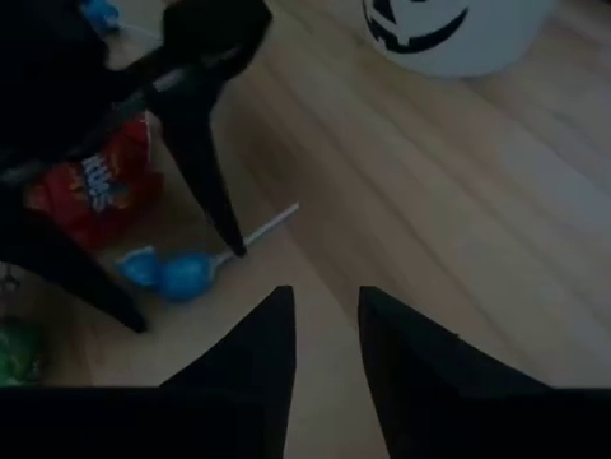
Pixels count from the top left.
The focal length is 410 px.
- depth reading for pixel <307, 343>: 180 millimeters.
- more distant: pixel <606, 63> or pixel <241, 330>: Pixel <606, 63>.
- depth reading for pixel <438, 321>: 182 millimeters.
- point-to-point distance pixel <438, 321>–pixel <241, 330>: 129 millimeters.
